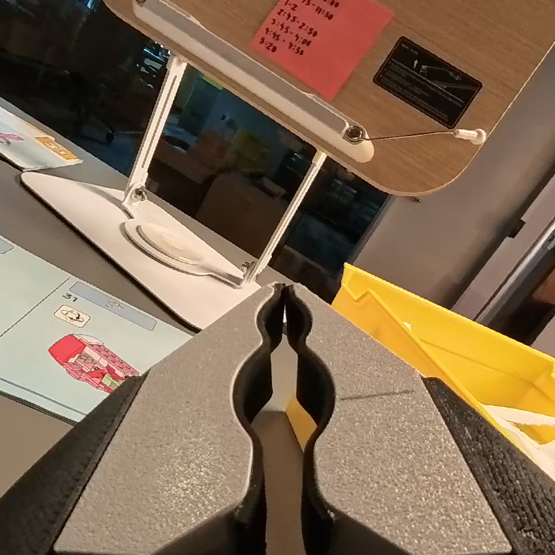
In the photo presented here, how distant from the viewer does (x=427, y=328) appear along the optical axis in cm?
31.1

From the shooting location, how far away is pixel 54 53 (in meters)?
4.044

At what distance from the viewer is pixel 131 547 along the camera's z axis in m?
0.062

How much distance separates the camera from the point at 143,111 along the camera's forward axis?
4305 mm

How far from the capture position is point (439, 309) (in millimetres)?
307

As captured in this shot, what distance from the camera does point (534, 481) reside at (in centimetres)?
7.0

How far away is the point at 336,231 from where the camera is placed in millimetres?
4286

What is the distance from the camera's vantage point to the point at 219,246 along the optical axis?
1.796 feet
